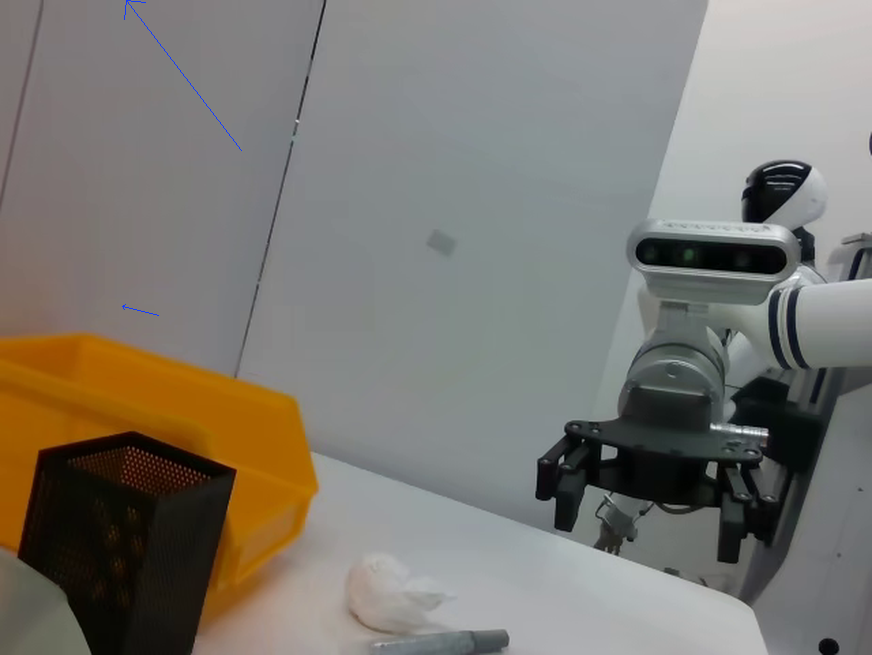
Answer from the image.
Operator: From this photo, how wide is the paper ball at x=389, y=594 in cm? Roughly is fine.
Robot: roughly 7 cm
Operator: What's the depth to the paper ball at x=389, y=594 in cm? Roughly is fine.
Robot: roughly 59 cm
